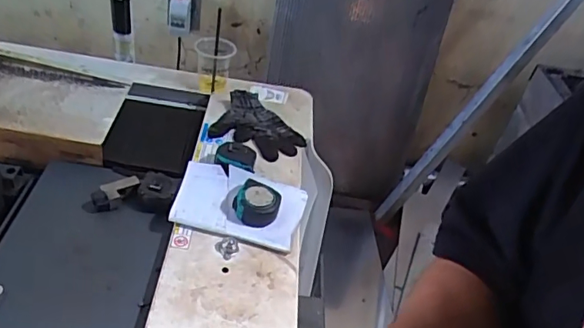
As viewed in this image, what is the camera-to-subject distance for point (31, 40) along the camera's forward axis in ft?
7.88

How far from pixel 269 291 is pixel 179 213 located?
19.3cm

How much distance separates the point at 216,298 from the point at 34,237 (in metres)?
0.31

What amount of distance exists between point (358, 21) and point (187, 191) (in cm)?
140.0

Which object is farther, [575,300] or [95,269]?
[95,269]

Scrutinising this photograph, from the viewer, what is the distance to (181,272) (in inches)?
30.11

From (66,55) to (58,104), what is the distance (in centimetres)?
26.2

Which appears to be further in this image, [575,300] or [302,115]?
[302,115]

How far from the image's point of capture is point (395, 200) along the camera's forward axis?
2.18 m

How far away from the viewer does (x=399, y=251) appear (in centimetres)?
219.4

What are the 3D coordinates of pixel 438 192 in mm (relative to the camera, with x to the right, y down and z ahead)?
(654, 134, 2346)

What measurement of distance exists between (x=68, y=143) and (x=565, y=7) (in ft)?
5.21

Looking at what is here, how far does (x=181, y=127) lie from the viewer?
1169 mm

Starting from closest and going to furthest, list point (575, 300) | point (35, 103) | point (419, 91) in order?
point (575, 300), point (35, 103), point (419, 91)

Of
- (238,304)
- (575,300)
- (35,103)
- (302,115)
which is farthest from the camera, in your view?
(302,115)

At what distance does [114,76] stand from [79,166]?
0.26 meters

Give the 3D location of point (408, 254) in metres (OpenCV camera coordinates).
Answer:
(0.498, 0.391, 2.216)

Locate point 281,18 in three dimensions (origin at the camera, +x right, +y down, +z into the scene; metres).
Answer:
(-0.045, -0.583, 2.134)

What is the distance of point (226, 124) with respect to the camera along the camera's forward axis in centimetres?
107.2

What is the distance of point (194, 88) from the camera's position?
1.30 metres

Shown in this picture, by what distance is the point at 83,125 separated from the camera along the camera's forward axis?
0.95 m

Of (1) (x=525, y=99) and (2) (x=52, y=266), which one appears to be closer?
(2) (x=52, y=266)

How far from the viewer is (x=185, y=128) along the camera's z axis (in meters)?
1.17
